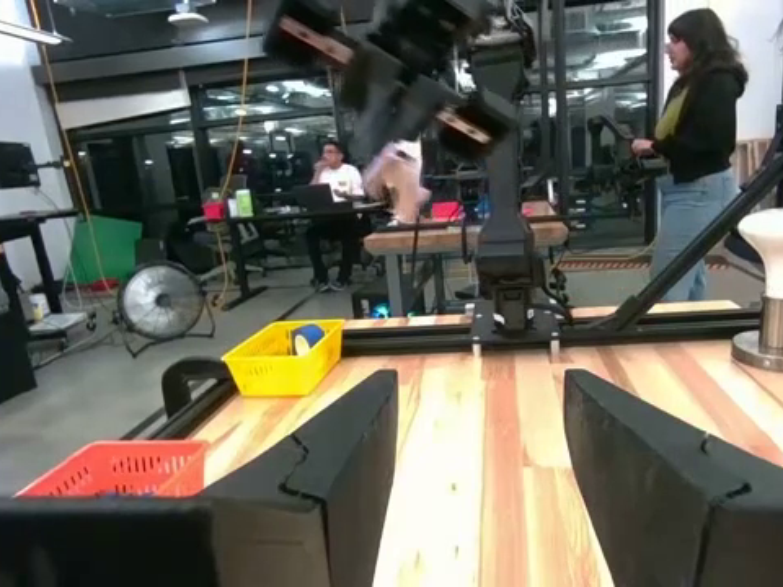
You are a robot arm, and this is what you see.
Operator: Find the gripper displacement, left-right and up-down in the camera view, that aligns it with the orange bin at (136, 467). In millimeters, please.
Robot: left by 263, down by 228
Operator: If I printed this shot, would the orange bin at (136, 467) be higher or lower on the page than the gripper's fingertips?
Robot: Lower
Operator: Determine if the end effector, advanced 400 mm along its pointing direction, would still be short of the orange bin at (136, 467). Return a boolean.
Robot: False
